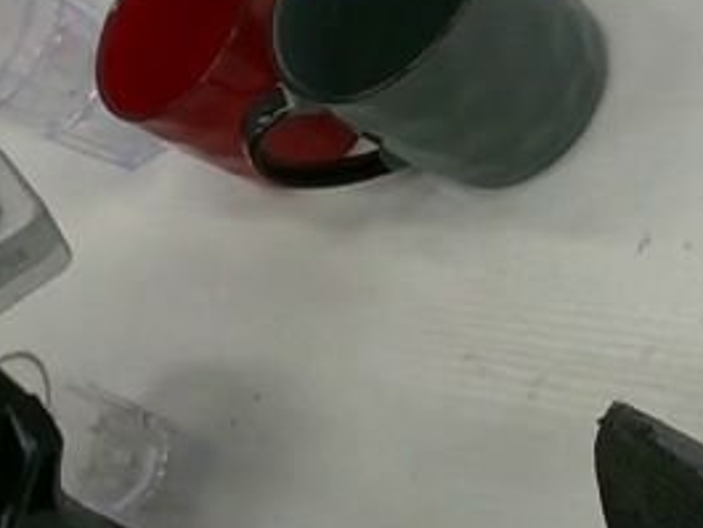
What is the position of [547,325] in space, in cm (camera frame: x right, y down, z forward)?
(6.6, 2.1, 35.6)

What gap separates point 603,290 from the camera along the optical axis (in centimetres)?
34.7

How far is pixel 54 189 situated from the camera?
0.580 m

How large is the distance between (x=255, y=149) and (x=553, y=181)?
4.16 inches

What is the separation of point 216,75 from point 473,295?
125 millimetres

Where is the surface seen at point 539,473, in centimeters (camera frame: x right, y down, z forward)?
(6.0, 6.8, 34.0)

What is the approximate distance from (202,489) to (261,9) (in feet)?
0.645

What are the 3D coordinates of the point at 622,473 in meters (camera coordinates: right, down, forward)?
(0.036, 0.028, 0.141)

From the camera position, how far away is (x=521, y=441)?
348mm

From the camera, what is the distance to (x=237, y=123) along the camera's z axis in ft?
1.330

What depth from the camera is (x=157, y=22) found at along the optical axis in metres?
0.447

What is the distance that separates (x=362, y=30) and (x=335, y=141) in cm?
5.8

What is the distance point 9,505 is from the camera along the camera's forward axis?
29.4cm

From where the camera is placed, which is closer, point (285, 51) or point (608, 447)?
point (608, 447)

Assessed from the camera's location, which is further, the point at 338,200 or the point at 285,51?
the point at 338,200

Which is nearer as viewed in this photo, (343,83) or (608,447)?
(608,447)

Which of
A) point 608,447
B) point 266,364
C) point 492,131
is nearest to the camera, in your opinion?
point 608,447

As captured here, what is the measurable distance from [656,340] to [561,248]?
0.050 meters

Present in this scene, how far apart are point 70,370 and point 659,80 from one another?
0.315m

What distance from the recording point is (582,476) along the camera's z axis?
331 millimetres

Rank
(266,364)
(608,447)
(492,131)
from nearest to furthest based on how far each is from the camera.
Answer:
(608,447)
(492,131)
(266,364)

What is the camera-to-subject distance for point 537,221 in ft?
1.221

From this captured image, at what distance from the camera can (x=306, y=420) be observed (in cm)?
41.0
